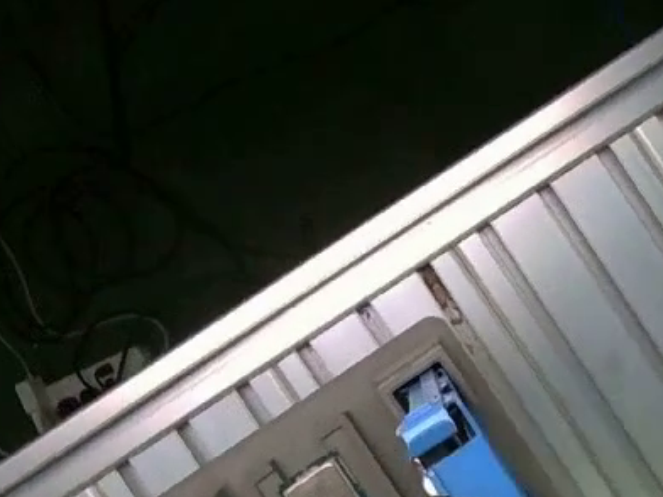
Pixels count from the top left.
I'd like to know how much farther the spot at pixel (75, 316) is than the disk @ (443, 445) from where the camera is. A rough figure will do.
approx. 3 feet
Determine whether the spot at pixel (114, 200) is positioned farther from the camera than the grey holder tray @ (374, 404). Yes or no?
yes
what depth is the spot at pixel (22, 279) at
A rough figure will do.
approx. 4 feet
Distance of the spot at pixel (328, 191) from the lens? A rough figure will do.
approx. 4 feet
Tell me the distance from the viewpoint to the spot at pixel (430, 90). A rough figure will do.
approx. 4 feet
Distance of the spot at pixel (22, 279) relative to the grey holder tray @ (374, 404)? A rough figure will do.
approx. 4 feet
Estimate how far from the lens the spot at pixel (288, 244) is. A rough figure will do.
approx. 4 feet
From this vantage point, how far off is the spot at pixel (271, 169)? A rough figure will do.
approx. 4 feet
